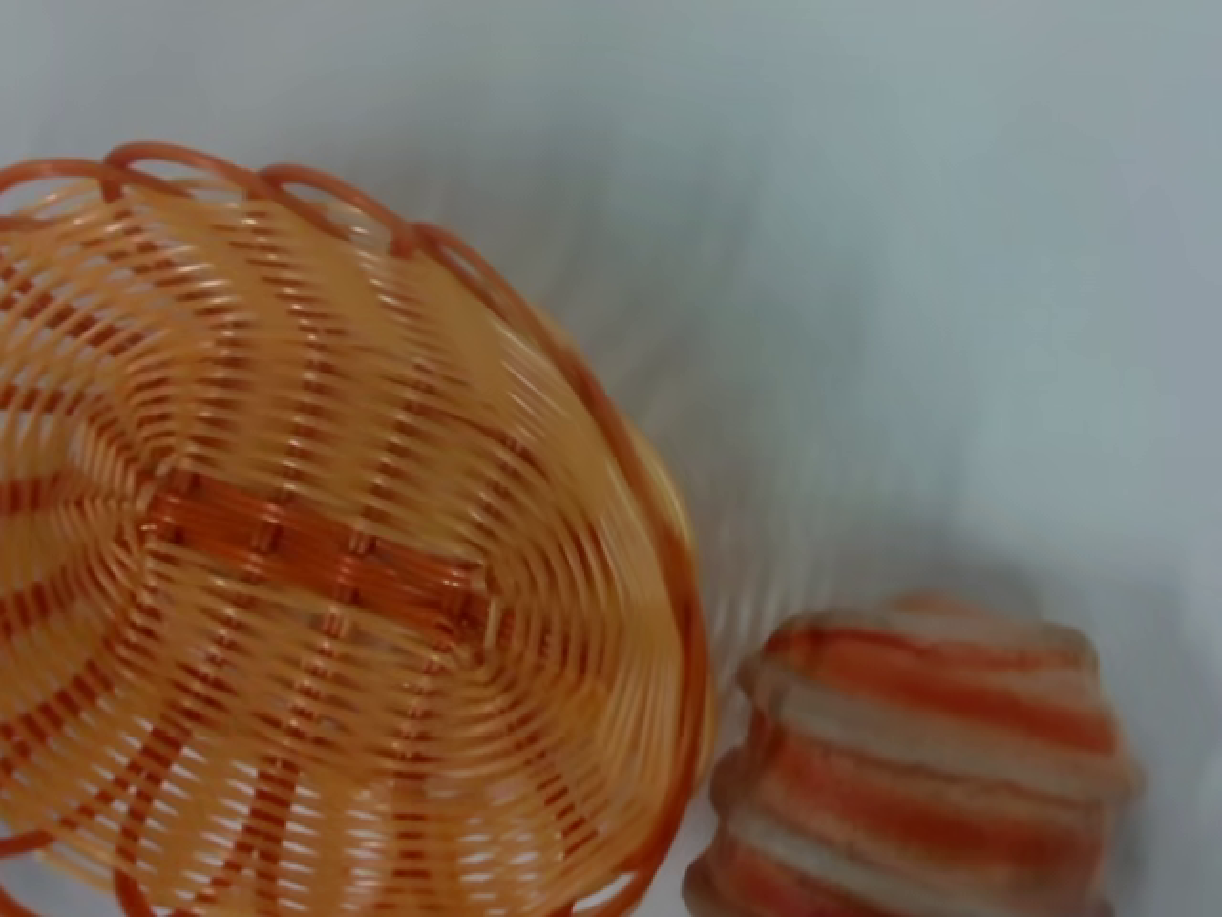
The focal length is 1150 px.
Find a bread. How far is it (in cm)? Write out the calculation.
Pixel: (927, 767)
Edge pixels: (726, 756), (1131, 756)
Span in pixels = 1131 − 726 = 405 px
Real span ≈ 6.1 cm
Distance = focal length × real span ÷ span in pixels = 1150 × 6.1 ÷ 405 = 17.3 cm
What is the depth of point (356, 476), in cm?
22.6
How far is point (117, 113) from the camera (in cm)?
25.8
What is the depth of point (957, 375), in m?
0.198
